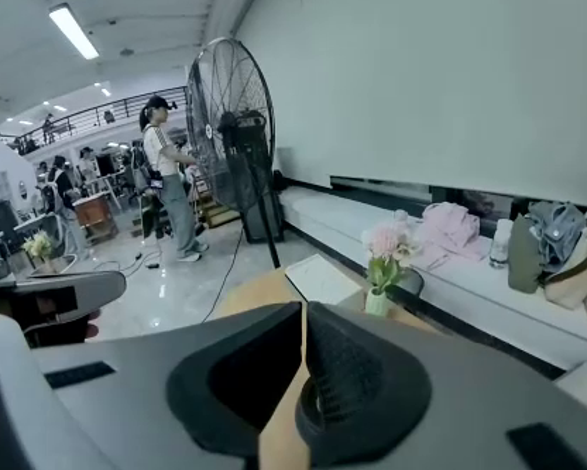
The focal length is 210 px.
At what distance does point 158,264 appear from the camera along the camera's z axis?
2.070 meters

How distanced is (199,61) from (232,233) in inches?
75.64

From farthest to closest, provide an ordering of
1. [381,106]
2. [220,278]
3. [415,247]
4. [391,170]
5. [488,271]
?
[220,278]
[391,170]
[381,106]
[488,271]
[415,247]

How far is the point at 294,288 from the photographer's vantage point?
2.180ft

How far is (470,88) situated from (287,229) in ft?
6.450

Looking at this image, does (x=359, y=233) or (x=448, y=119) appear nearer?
(x=448, y=119)

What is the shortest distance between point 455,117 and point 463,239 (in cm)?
54.2

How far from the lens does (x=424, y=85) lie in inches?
28.28

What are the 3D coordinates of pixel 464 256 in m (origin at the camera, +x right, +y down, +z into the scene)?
(0.728, 0.110, 0.761)

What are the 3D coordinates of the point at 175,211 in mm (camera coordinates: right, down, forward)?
(-1111, -205, 1880)

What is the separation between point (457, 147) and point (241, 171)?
1.019 meters

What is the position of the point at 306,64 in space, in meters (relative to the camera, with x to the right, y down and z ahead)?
(0.084, -1.259, 1.284)

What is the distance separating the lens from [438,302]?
890 millimetres

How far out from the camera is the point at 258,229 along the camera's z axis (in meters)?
2.087

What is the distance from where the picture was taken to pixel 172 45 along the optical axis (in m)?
2.514

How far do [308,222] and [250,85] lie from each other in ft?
4.013

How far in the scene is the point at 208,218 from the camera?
109.76 inches

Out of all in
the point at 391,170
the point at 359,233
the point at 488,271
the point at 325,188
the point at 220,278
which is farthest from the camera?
the point at 325,188

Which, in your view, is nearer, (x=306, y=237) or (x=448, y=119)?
(x=448, y=119)

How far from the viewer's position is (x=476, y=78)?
0.522 m

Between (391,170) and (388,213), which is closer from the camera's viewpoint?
(391,170)

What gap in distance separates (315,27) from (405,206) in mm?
1370

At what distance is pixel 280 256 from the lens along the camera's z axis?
1900mm
